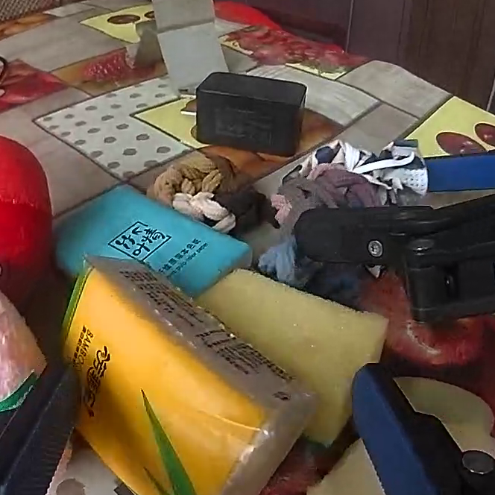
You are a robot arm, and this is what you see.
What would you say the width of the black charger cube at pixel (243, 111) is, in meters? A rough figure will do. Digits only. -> 0.06
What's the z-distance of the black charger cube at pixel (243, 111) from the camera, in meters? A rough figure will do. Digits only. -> 0.26
